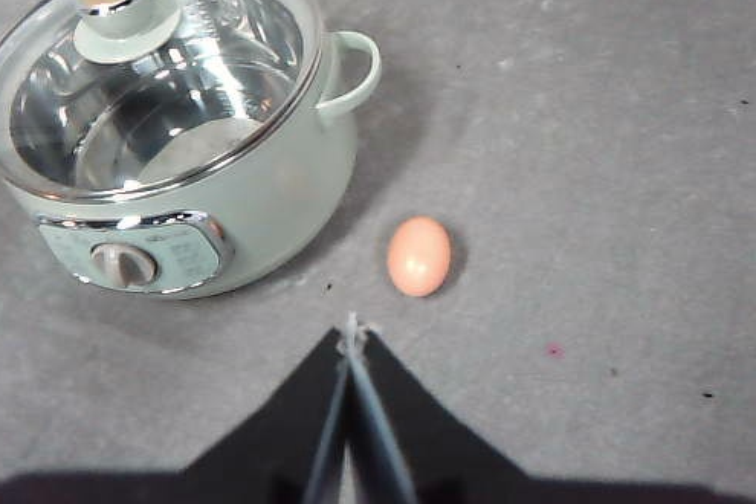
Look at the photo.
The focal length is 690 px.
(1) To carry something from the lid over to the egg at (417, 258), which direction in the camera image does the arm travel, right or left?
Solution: right
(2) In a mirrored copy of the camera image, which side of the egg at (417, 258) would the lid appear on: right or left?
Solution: right
